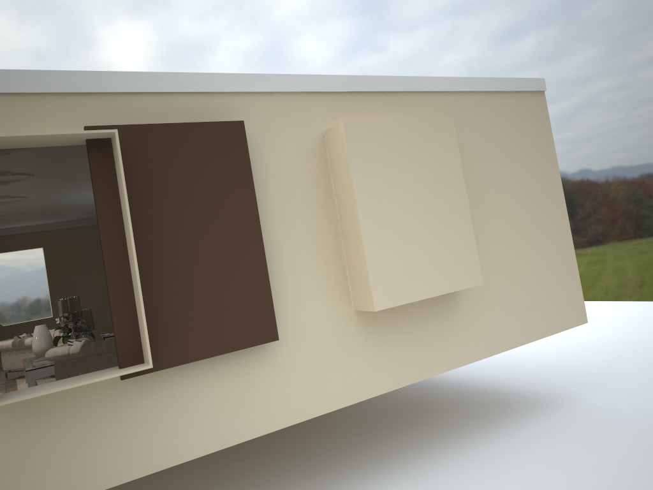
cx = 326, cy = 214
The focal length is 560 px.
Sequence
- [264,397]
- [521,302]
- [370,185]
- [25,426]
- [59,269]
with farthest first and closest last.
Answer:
[59,269] > [521,302] > [370,185] > [264,397] > [25,426]

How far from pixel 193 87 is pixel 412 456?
11.3ft

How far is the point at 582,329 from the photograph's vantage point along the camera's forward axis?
840cm

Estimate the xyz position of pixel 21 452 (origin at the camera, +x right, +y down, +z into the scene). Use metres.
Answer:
(-1.63, 1.27, 3.03)

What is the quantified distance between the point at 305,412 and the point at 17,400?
1.80 meters

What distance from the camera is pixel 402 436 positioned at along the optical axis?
17.2 feet

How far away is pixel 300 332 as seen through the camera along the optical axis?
12.9 ft

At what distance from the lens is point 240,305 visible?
3.60 m

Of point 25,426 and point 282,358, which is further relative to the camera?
point 282,358

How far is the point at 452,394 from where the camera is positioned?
6.28m

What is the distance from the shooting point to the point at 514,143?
17.2 ft

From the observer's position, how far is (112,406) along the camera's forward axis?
3274 mm

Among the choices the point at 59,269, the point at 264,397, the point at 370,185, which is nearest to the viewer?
the point at 264,397

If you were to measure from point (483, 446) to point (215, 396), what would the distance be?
2440 mm

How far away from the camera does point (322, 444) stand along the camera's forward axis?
17.7ft

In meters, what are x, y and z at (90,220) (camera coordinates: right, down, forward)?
(-4.70, 0.11, 11.23)

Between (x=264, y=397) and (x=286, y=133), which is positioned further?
(x=286, y=133)

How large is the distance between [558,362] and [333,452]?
3281 millimetres

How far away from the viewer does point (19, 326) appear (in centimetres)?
1043

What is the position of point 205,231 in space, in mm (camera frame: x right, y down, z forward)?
(-759, 108, 3547)

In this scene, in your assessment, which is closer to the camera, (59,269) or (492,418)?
(492,418)

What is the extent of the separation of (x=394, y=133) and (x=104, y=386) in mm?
2578

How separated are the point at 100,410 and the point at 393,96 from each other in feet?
10.1
